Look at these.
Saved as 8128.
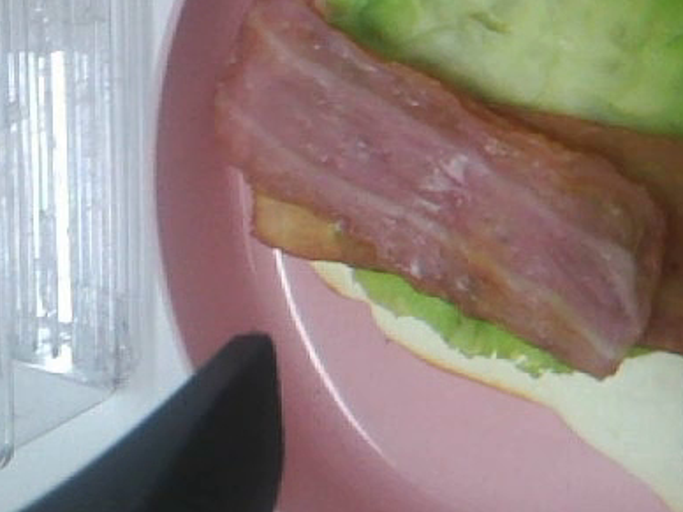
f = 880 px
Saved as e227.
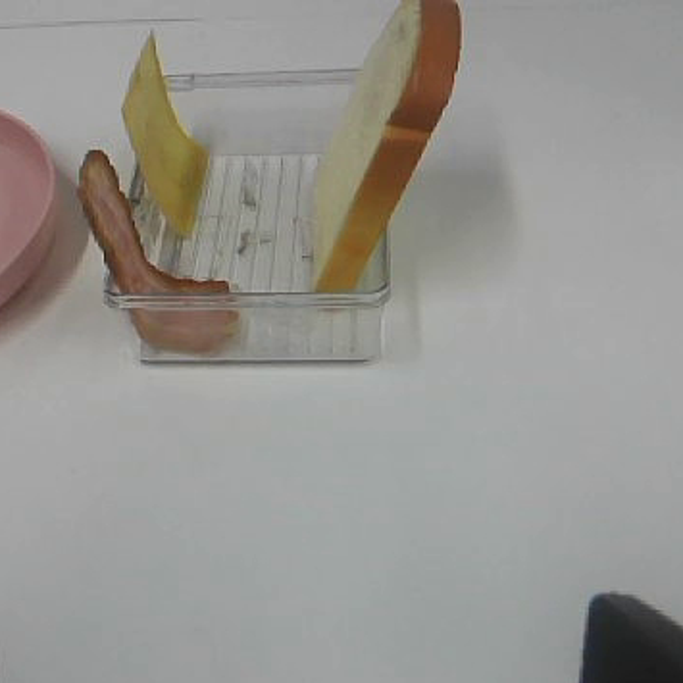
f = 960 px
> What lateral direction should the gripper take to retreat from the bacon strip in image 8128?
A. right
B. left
B. left
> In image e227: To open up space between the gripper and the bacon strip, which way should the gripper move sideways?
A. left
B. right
B. right
